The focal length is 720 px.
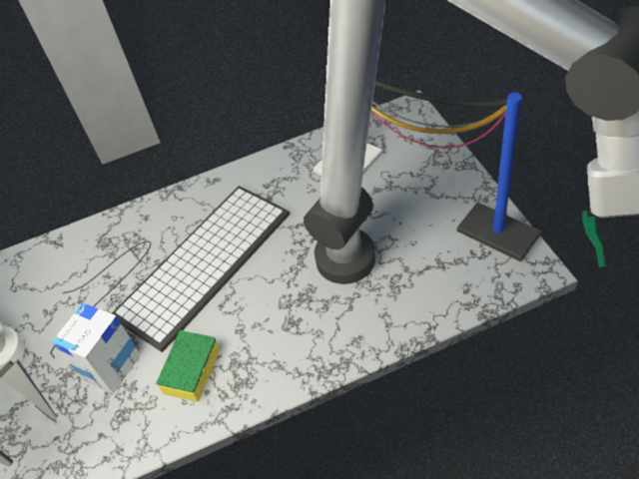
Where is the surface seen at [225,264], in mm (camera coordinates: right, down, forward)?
(-171, 46, 1312)

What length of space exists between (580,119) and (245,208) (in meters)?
1.666

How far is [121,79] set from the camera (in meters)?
2.521

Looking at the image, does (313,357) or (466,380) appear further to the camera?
(466,380)

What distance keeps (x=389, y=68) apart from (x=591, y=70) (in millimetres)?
2224

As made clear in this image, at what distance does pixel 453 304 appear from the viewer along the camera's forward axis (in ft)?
4.013

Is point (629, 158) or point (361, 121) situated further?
point (361, 121)

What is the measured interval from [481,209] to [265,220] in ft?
1.322

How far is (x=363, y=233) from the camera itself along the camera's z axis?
1297 millimetres

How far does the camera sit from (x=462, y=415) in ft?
6.463

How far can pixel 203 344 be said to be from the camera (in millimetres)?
1187

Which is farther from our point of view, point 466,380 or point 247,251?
point 466,380

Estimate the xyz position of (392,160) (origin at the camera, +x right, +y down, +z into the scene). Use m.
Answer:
(0.147, -0.159, 1.446)

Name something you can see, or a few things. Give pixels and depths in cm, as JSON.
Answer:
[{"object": "keyboard", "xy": [200, 267], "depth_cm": 131.5}, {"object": "sponge", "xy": [188, 365], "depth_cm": 116.6}, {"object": "box", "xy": [97, 347], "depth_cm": 111.7}]

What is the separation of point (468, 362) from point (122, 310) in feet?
3.701

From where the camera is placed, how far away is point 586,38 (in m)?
0.730

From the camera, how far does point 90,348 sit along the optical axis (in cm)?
110.3

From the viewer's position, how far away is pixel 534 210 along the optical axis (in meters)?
2.374
